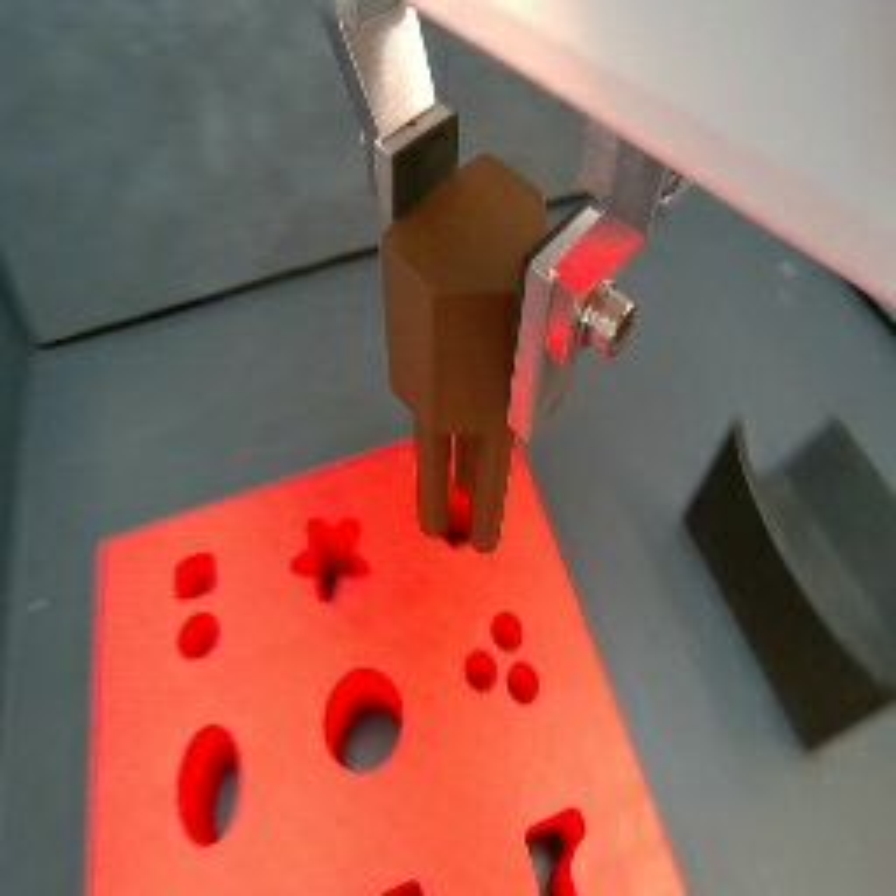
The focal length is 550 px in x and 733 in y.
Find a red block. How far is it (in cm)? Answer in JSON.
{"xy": [239, 638], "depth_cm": 26.4}
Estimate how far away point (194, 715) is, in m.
0.25
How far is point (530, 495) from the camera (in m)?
0.30
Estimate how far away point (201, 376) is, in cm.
40.2
